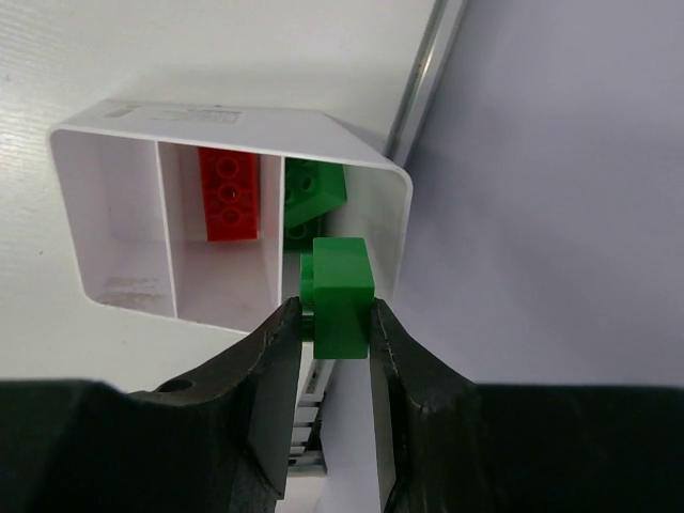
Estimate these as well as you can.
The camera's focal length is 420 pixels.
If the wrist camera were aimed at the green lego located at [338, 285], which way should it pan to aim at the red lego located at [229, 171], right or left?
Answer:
left
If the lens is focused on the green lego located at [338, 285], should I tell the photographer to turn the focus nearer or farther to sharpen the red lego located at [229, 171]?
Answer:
farther
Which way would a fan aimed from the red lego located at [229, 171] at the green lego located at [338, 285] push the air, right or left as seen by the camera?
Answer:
right
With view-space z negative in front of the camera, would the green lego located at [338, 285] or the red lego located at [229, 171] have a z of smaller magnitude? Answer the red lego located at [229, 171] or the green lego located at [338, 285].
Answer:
the green lego
